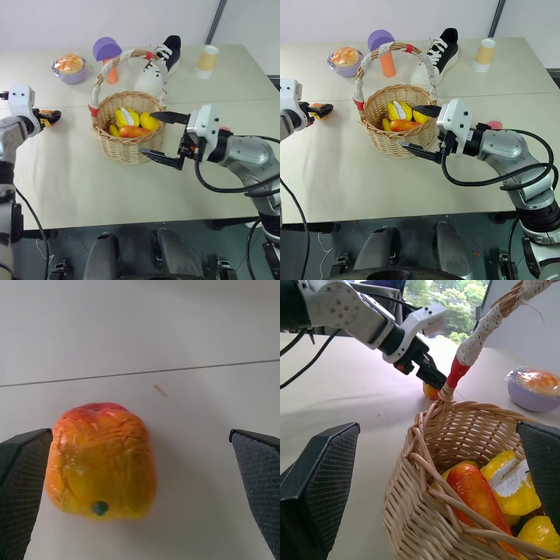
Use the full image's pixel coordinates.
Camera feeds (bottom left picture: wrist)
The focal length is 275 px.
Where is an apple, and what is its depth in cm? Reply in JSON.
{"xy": [101, 461], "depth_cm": 11.5}
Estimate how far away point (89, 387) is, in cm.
18.1
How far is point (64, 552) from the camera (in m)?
0.121
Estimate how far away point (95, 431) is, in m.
0.121
